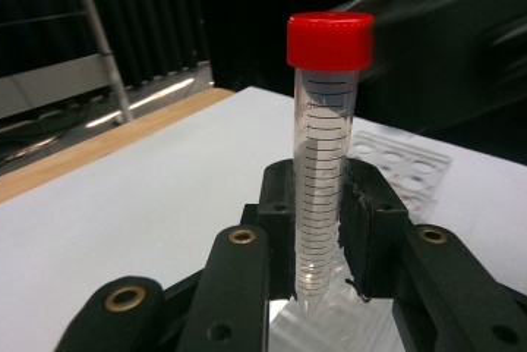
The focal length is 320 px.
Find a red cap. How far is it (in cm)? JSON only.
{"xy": [330, 35], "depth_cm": 6.4}
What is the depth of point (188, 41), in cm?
228.4
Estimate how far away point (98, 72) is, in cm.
153.1
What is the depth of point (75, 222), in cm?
29.4
